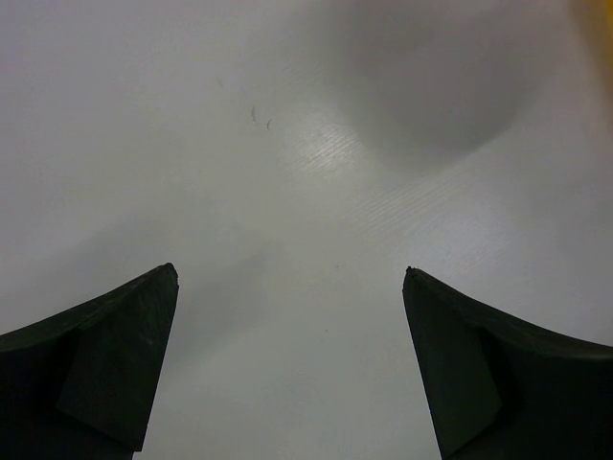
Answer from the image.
### Give me the depth of the spot at (x=450, y=90).
Roughly 14.8 inches.

### Please tell me the depth of the spot at (x=197, y=53) as seen from the camera.
About 13.3 inches.

### How far away does the spot at (x=170, y=297) sit from the point where this was shot?
Looks like 5.5 inches.

### Can you see whether the spot at (x=261, y=381) or the spot at (x=436, y=371) is farther from the camera?
That would be the spot at (x=261, y=381).

### Tell me the distance from the viewpoint to the spot at (x=80, y=141).
About 13.0 inches from the camera.

